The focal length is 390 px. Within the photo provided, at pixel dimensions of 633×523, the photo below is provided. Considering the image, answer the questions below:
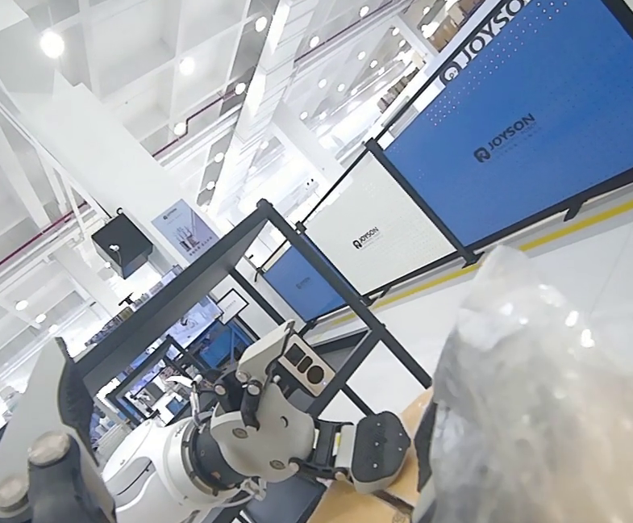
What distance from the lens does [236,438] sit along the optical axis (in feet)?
0.887

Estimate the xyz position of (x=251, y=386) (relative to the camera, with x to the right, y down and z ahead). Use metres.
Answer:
(-0.043, 0.083, 0.248)

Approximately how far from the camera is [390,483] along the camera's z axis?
260 millimetres

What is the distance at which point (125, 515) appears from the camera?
288 millimetres

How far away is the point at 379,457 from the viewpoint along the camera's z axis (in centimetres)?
26.8

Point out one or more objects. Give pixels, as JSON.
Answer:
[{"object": "white panel", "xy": [395, 225]}, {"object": "hanging poster", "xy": [181, 232]}, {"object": "blue panel", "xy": [539, 113]}]

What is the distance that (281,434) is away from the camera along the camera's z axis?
0.274 metres

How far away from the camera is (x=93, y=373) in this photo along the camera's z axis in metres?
0.560

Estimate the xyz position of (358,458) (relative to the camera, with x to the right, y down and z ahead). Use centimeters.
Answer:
(3.0, 14.3, 27.3)

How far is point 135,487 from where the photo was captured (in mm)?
305

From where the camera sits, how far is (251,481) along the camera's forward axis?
0.300 metres
